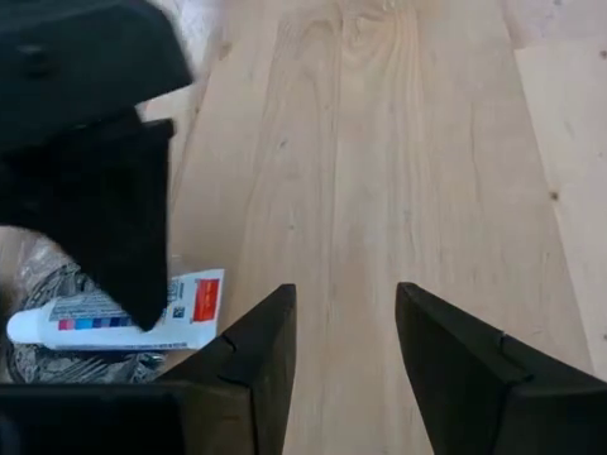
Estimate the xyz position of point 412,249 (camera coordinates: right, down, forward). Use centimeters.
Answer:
(4.7, 1.0, 17.7)

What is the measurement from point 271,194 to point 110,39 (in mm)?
144

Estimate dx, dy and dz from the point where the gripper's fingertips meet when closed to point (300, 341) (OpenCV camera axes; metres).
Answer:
(-0.012, 0.029, 0.063)

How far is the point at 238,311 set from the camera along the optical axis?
0.618 ft

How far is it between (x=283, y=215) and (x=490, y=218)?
0.313 ft

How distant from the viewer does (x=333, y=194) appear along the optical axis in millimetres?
205

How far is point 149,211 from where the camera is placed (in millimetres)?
136

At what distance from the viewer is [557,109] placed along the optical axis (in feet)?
0.619

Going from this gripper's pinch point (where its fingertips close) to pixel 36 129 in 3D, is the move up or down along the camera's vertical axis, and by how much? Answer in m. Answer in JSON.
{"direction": "up", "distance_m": 0.037}

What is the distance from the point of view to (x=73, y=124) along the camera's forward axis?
0.076m

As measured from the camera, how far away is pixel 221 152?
245 millimetres

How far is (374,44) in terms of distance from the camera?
251 mm

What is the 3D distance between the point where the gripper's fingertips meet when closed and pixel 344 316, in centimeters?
6.6

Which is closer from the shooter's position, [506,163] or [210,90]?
[506,163]

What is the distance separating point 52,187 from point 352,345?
11.8 centimetres

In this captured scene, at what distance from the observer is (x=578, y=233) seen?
15.8 centimetres

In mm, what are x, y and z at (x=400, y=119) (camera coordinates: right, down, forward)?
(51, -57, 215)

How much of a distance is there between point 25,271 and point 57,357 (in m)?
0.082

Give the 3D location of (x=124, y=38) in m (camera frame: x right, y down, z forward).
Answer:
(-0.034, -0.036, 0.077)

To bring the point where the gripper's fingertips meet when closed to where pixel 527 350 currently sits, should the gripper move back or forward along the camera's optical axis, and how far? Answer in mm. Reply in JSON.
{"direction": "back", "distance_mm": 41}

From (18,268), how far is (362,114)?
0.743 ft

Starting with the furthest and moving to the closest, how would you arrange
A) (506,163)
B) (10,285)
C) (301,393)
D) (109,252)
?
1. (10,285)
2. (506,163)
3. (301,393)
4. (109,252)

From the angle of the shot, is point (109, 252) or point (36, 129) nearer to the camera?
point (36, 129)

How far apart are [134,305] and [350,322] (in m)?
0.084

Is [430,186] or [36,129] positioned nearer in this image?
[36,129]

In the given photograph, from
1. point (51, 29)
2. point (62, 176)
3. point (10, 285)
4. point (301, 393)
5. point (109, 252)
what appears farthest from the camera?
point (10, 285)

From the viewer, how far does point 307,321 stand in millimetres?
175
